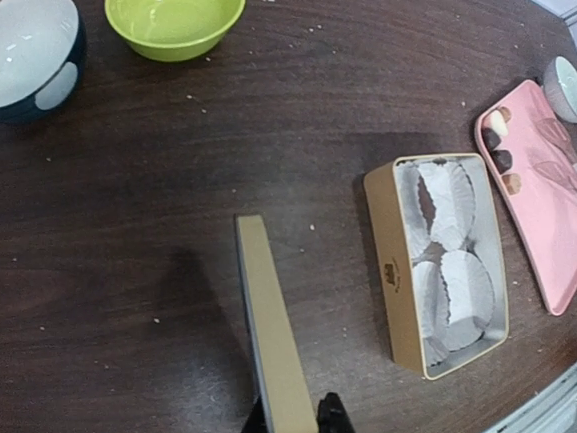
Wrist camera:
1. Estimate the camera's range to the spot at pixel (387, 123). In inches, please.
12.5
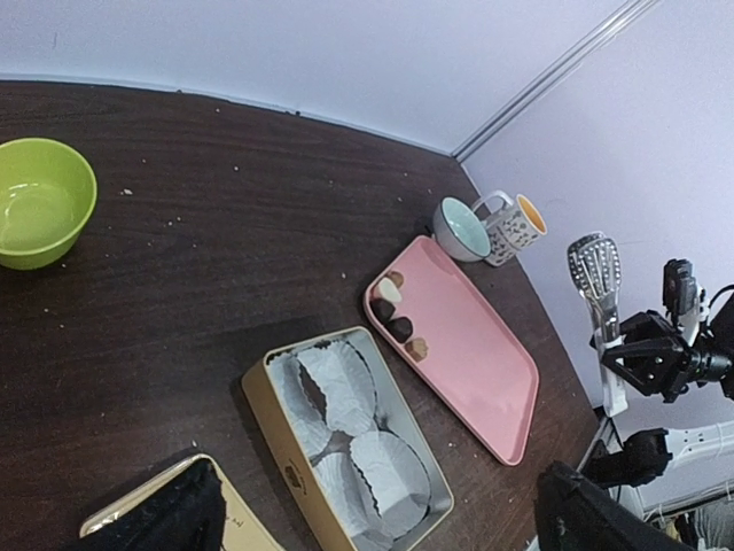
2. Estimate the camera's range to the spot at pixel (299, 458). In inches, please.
10.0
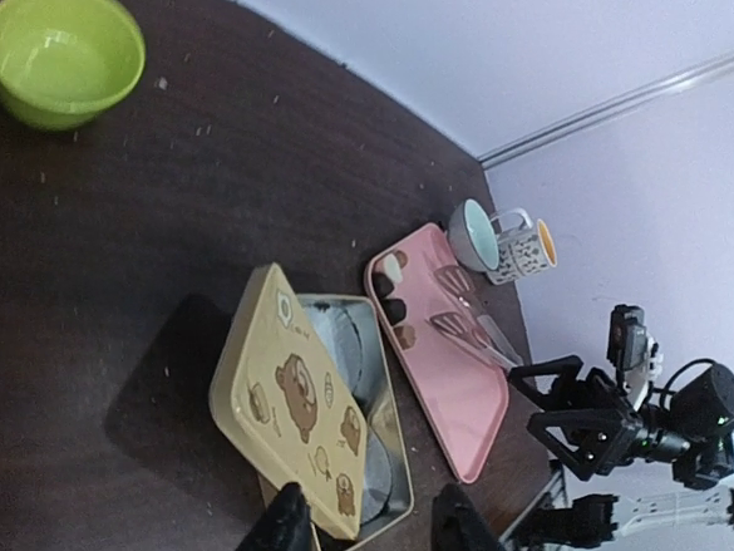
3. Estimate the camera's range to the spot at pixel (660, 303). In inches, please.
27.7
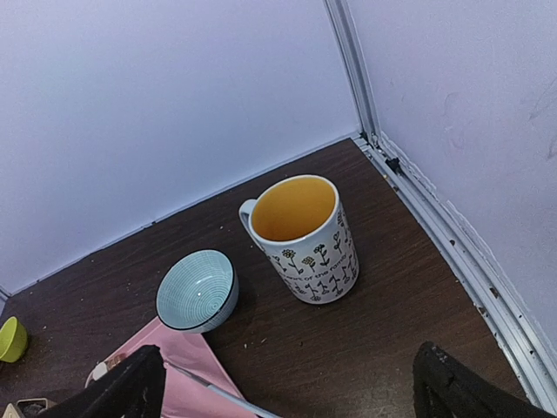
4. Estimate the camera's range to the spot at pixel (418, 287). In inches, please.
11.3
